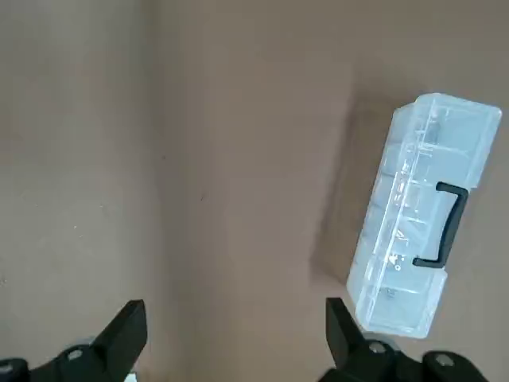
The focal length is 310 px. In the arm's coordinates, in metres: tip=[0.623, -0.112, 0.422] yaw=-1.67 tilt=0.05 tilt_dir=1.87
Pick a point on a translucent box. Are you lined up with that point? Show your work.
Translucent box: pixel (421, 216)
Where the gripper would land: (262, 191)
Offset right in the picture ~ 0.241 m
Offset up in the picture ~ -0.025 m
Picture right, in the arm's axes = (cos(yaw), sin(yaw)) = (cos(-1.67), sin(-1.67)) = (-0.099, -0.995)
Picture up, in the arm's axes = (-sin(yaw), cos(yaw)) = (0.995, -0.099)
Move = offset right * picture right + offset up * picture up = 0.241 * (-0.099, -0.995) + (-0.025) * (0.995, -0.099) = (-0.049, -0.237) m
Goal = tip + move = (0.623, -0.112) + (-0.049, -0.237) = (0.574, -0.349) m
Distance to move = sqrt((-0.049)**2 + (-0.237)**2) = 0.242 m
Lined up (within 0.02 m)? 0.242 >= 0.02, so no
